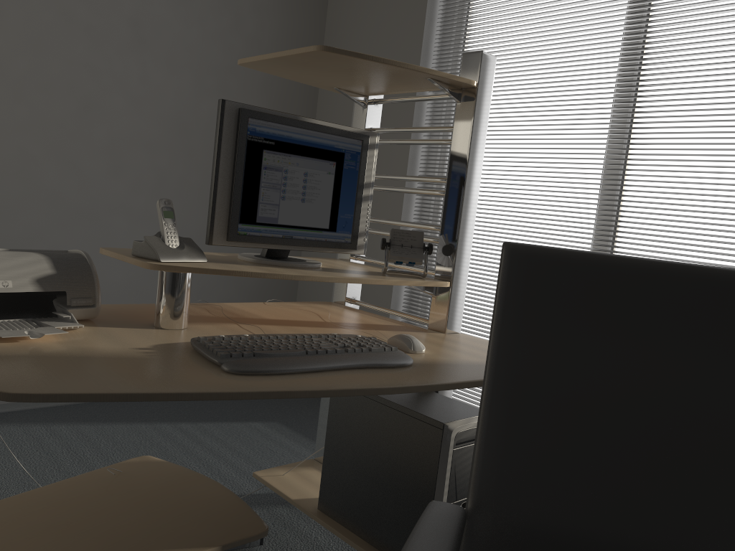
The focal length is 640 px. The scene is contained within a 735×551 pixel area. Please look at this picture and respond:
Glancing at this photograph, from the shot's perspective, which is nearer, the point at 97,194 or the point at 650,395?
the point at 650,395

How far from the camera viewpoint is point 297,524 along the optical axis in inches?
84.2

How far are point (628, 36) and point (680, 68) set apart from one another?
0.77 feet

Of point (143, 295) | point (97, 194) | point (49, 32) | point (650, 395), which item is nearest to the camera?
point (650, 395)

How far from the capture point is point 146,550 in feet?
4.55

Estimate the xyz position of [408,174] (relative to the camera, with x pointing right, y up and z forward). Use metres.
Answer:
(0.21, 0.51, 3.23)

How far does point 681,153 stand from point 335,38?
2094 mm

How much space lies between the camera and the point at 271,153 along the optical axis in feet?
5.62

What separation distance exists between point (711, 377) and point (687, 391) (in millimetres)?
35

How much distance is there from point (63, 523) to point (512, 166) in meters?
2.19

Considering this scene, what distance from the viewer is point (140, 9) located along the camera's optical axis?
300 cm

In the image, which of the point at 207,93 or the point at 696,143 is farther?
the point at 207,93

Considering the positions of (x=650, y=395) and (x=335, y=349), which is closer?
(x=650, y=395)

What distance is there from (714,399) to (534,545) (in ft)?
0.94

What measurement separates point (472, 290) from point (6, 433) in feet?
6.84

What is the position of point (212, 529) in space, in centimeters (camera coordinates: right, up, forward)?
(-37, -60, 151)

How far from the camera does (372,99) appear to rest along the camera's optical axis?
2196mm

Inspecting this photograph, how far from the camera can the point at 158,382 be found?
1.10 m

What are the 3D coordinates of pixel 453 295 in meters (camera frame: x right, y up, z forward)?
(0.26, -0.06, 1.91)

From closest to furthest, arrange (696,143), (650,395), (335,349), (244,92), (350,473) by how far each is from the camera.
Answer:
(650,395), (335,349), (350,473), (696,143), (244,92)

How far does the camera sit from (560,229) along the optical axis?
2.66 meters

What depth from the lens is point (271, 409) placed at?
3297 millimetres

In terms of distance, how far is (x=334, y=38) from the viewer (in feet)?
12.0
